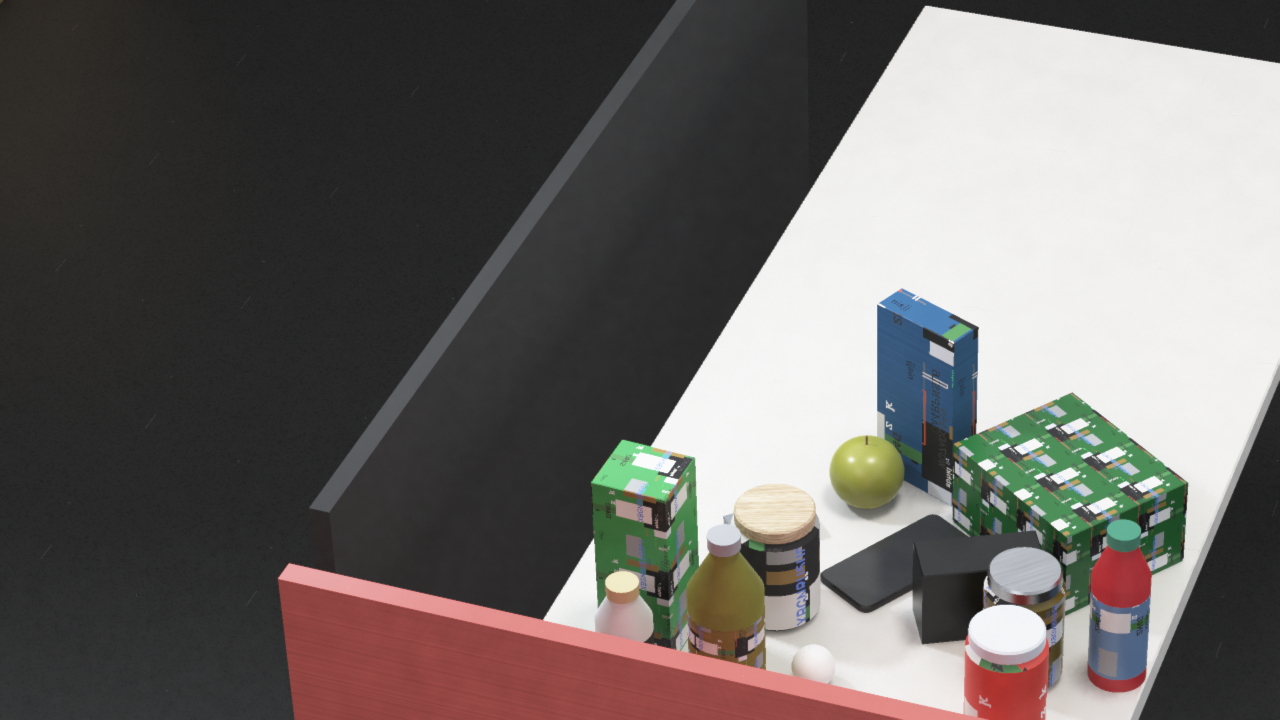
The range from the camera to the phone near (884,565) is 3.58 m.
In camera coordinates, point (760,566) has a depth of 3.47 m.
From the viewpoint of this photo, the box near (1068,489) is 3.52 m away.
Relative to the camera, point (1057,530) sits at a depth of 3.47 m.
Along the camera's viewing axis, point (926,594) is 3.46 m out.
From the lens, point (355,505) is about 3.45 m away.
